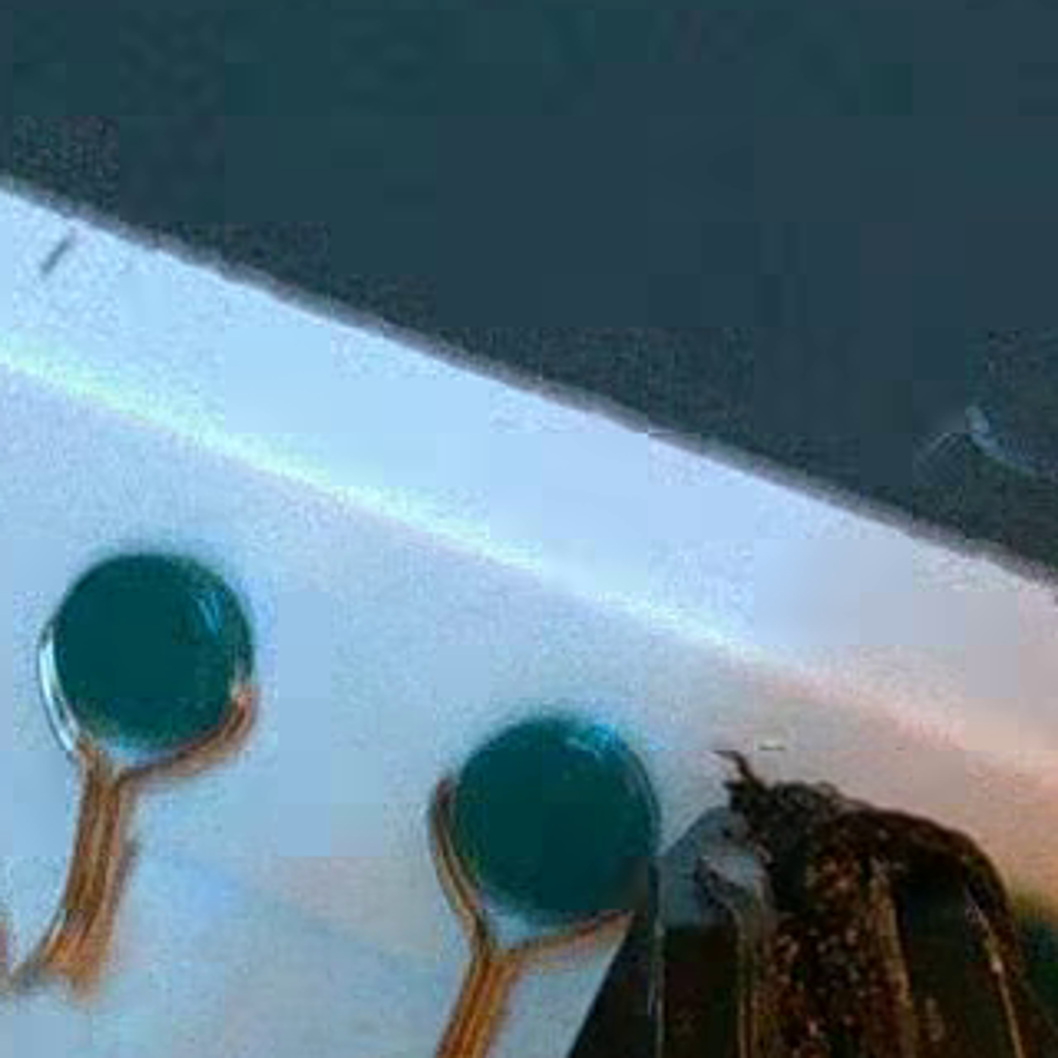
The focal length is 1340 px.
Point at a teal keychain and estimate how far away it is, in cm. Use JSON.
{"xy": [143, 649], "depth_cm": 13.1}
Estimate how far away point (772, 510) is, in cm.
12.2
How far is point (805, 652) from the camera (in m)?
0.121
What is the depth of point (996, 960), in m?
0.085
